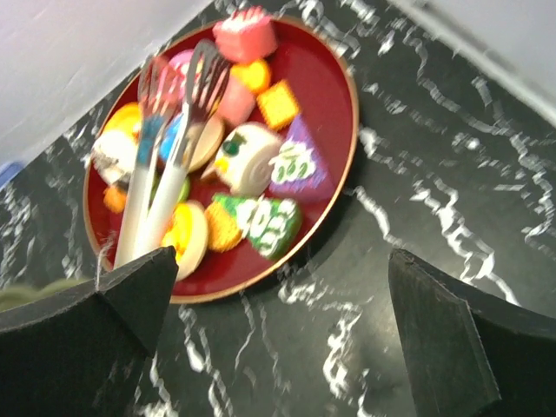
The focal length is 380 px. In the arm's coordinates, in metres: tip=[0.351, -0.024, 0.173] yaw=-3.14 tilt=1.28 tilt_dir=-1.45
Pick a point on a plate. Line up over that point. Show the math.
Plate: at (304, 62)
Where the gripper would land: (366, 308)
Gap right in the image ≈ -0.043 m
Gap up in the image ≈ 0.244 m
Image right, in the arm's axes = (cos(yaw), sin(yaw)) = (cos(-3.14), sin(-3.14)) = (-1.000, -0.002)
Image up, in the arm's axes = (-sin(yaw), cos(yaw)) = (0.002, -1.000)
Move = gap right · image right + gap up · image up = -0.043 · (-1.000, -0.002) + 0.244 · (0.002, -1.000) = (0.043, -0.244) m
New position = tip + move = (0.351, -0.024) + (0.043, -0.244) = (0.394, -0.268) m
Distance to move = √(0.043² + (-0.244)²) = 0.248 m
Lined up before moving (within 0.02 m)? 0.248 ≥ 0.02, so no
